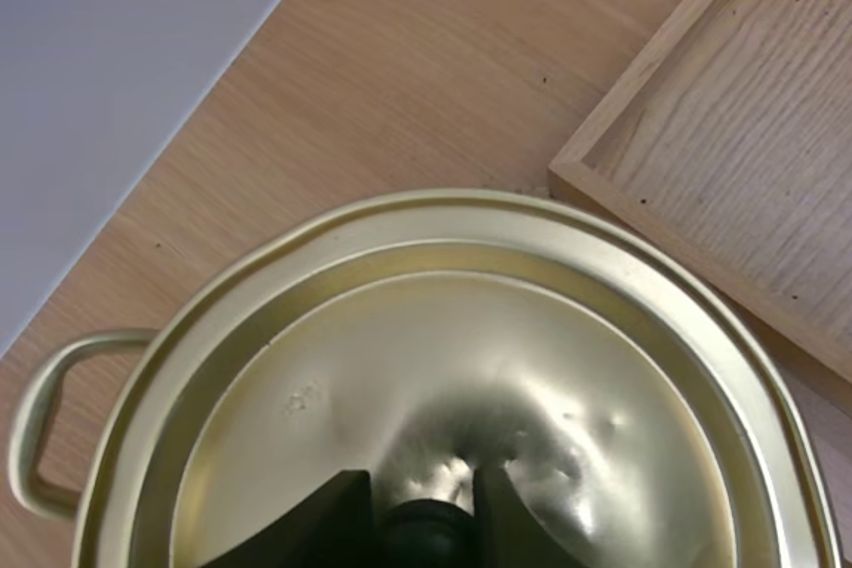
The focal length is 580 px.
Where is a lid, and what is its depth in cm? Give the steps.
Location: (420, 338)
Edge pixels: (129, 381), (817, 474)
Span in pixels = √((817 - 129)² + (474 - 381)²) = 694 px
Real span ≈ 15.8 cm
Depth = focal length · real span / span in pixels = 580 · 15.8 / 694 = 13.2 cm
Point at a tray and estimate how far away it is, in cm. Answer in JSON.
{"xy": [768, 141], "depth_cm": 19.6}
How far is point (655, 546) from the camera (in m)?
0.131
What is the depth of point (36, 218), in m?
0.250
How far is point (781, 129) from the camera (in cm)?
19.5
